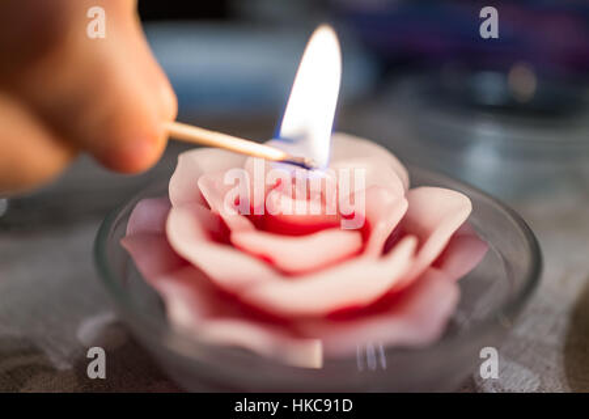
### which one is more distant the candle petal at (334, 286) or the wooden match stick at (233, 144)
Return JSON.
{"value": "wooden match stick"}

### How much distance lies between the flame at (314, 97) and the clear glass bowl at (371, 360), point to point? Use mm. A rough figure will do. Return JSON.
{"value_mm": 72}

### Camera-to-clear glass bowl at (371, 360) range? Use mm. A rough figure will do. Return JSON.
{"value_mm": 176}

